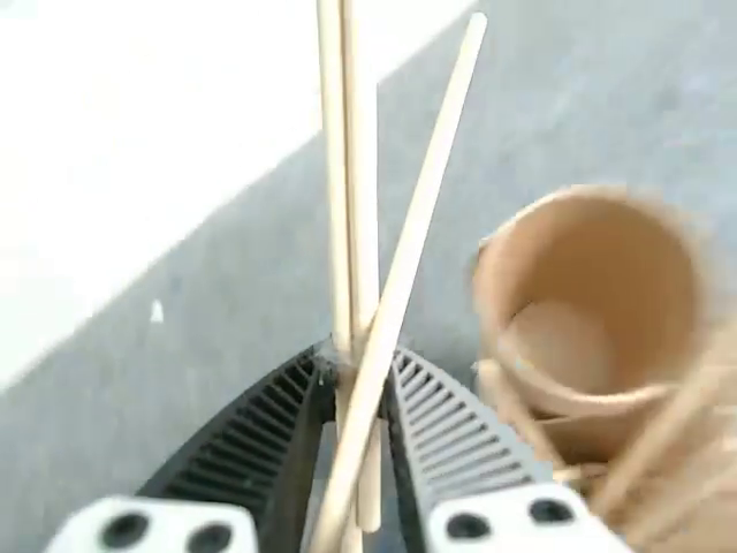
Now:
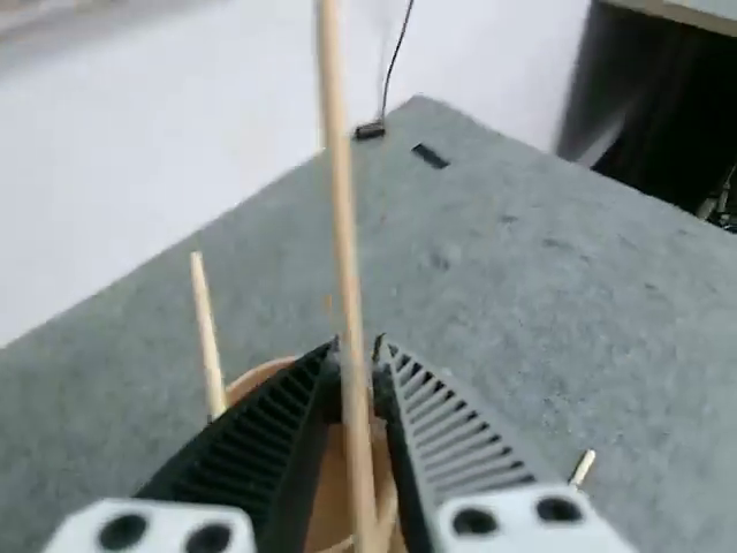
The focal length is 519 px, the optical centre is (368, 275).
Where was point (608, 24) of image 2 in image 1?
out of view
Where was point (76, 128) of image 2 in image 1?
out of view
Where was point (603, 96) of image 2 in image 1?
out of view
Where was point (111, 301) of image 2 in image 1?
[309, 162]
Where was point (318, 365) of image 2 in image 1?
on the gripper
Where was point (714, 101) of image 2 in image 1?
out of view
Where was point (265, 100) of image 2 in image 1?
out of view
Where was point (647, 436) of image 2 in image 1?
out of view
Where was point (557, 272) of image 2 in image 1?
out of view
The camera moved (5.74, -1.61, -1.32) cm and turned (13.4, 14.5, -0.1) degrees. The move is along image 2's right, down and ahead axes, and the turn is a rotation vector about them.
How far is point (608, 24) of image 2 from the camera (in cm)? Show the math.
Same point in image 1: out of view, so can't triangulate
Estimated depth ≈ 106.9 cm
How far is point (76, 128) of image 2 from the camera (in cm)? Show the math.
Same point in image 1: out of view, so can't triangulate
Estimated depth ≈ 38.1 cm
